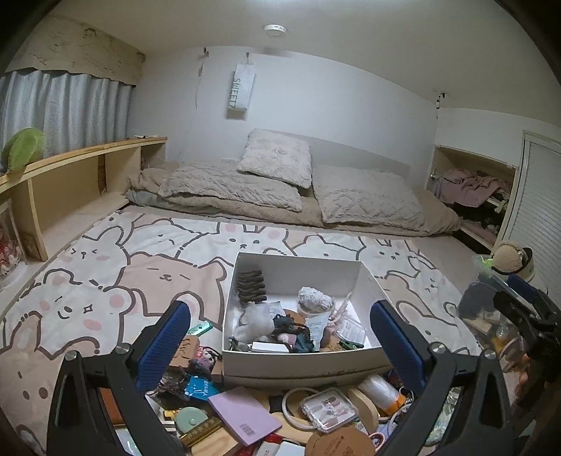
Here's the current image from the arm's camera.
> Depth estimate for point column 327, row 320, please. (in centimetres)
38.8 centimetres
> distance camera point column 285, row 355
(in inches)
10.0 inches
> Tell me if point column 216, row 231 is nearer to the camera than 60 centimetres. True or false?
false
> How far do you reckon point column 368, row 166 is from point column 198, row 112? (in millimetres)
1191 millimetres
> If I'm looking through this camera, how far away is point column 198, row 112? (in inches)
43.5 inches
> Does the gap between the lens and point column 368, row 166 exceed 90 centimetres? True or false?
true
